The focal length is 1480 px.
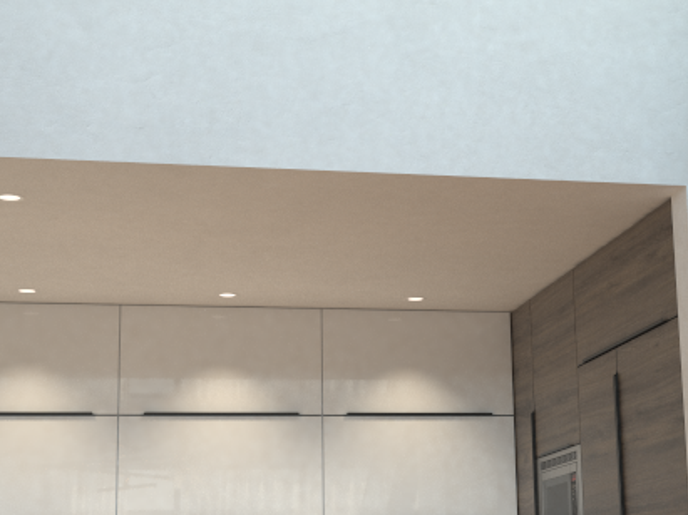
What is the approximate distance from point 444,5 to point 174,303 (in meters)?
2.24

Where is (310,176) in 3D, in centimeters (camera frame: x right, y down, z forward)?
(-10, -25, 457)

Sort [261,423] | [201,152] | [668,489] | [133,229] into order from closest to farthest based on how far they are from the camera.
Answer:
[201,152] → [668,489] → [133,229] → [261,423]

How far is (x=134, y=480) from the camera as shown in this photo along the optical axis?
20.5 ft

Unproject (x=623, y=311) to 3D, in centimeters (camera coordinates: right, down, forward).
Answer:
(100, 19, 523)

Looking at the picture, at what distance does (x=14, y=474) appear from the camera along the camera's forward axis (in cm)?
619

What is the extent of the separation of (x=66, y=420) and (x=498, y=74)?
2604 millimetres

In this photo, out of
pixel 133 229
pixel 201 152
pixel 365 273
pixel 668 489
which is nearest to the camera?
pixel 201 152

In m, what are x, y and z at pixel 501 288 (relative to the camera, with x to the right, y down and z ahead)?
(0.66, 0.13, 6.20)

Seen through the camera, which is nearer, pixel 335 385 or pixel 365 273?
pixel 365 273

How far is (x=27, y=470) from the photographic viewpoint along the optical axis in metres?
6.20

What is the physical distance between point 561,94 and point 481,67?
272mm

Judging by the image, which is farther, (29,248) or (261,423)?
(261,423)

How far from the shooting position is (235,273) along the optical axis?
231 inches

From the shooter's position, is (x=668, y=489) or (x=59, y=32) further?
(x=668, y=489)

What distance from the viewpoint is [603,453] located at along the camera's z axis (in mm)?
5403

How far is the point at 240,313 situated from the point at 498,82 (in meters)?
2.19

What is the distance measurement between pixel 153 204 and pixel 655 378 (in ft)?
5.75

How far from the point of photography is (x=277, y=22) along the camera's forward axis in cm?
459

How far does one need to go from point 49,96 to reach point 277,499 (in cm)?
249

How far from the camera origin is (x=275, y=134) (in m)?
4.51

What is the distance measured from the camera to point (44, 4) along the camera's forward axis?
448cm

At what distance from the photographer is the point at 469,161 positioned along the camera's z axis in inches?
181
